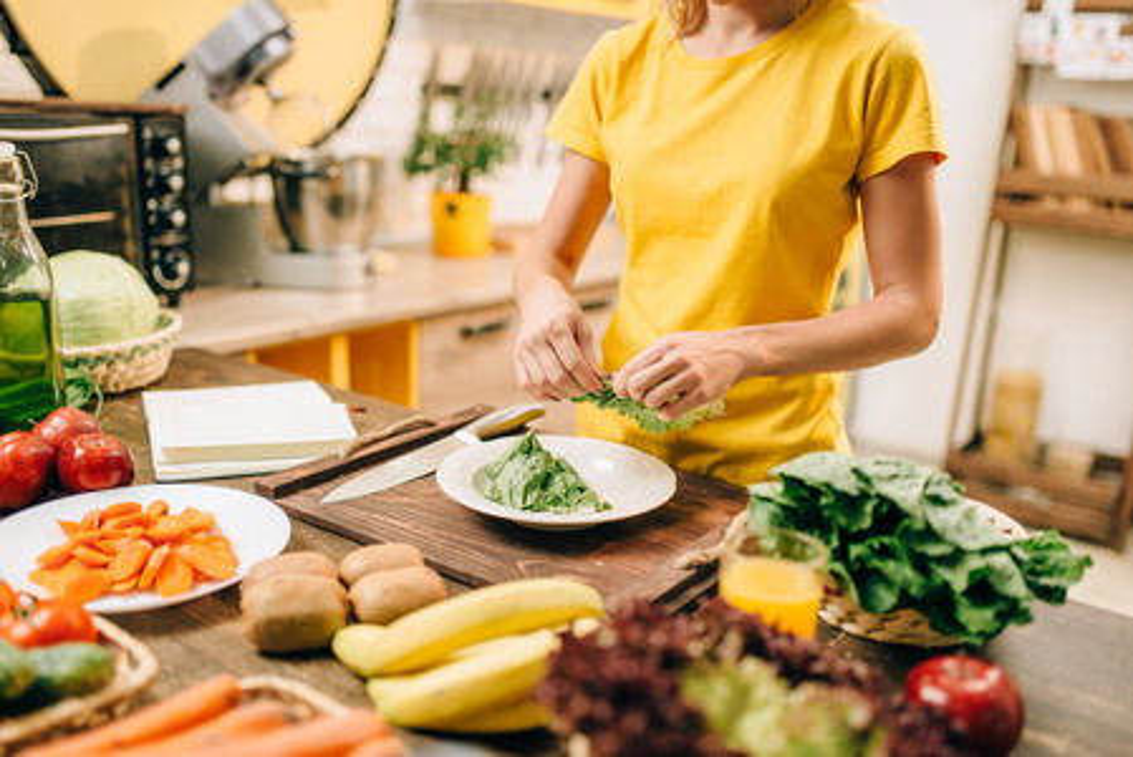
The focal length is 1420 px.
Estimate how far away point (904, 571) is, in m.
1.087
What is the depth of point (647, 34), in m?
1.612
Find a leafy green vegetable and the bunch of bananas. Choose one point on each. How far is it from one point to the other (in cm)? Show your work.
Leafy green vegetable: at (914, 543), depth ~ 109.2 cm
Bunch of bananas: at (468, 654), depth ~ 105.2 cm
Gap in the image plane ~ 35.0 cm
Depth gap = 109.2 - 105.2 = 4.0 cm
Straight-line distance = sqrt(gap in the image plane**2 + depth gap**2) = sqrt(35.0**2 + 4.0**2) = 35.2 cm
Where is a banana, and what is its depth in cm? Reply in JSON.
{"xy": [475, 622], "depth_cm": 104.6}
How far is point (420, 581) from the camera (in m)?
1.131
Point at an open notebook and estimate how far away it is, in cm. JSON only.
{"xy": [240, 430], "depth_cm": 149.8}
